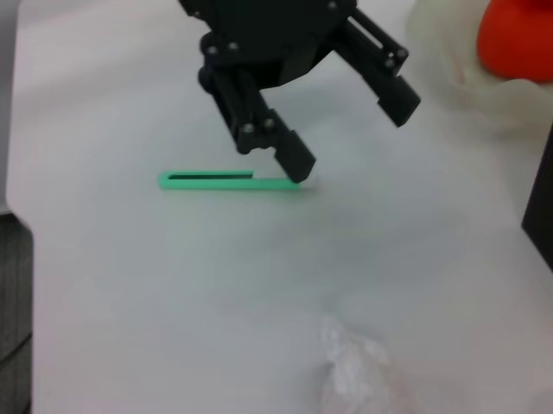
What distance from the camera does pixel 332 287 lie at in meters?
0.331

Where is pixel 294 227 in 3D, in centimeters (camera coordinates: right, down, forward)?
(0.8, 1.3, 36.7)

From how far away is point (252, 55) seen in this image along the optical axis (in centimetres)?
23.0

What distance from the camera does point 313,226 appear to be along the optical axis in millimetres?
365

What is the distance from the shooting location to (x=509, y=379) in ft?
0.913

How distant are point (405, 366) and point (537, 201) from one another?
12.4 centimetres

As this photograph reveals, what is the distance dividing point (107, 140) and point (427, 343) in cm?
32.1

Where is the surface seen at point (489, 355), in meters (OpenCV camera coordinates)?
(0.113, 0.080, 0.288)

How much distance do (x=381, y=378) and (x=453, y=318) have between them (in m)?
0.056

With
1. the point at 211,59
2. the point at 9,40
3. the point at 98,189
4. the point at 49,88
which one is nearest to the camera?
the point at 211,59

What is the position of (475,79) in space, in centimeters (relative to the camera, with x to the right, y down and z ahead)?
(15.9, -10.6, 43.4)

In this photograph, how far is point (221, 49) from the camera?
22.8cm

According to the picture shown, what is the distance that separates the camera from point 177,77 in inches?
20.21

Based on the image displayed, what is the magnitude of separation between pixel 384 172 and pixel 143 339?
0.672ft

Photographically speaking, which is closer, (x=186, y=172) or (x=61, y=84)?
(x=186, y=172)

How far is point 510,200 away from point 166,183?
9.77 inches

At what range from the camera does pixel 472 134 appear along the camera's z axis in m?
0.399

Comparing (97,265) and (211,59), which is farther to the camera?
(97,265)

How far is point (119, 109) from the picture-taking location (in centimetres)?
49.2

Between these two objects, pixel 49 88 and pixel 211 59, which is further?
pixel 49 88

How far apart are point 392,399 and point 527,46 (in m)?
0.282

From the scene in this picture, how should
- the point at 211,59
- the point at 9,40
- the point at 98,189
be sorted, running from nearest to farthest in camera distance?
1. the point at 211,59
2. the point at 98,189
3. the point at 9,40

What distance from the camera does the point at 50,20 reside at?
24.88 inches
